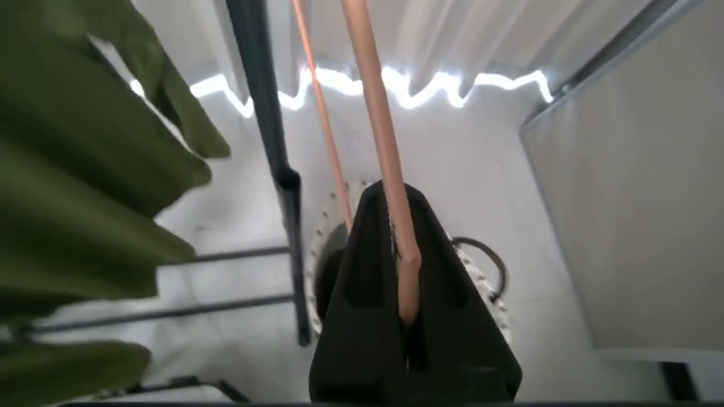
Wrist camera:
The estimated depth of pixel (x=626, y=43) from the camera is 1078 millimeters.
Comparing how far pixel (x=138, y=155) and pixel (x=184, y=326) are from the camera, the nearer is pixel (x=138, y=155).
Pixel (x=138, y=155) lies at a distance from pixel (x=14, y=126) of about 152 millimeters.
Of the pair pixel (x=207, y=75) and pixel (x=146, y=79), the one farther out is pixel (x=207, y=75).
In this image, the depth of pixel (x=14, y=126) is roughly 321 millimeters.
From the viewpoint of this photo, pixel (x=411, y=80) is 1292 millimeters away.
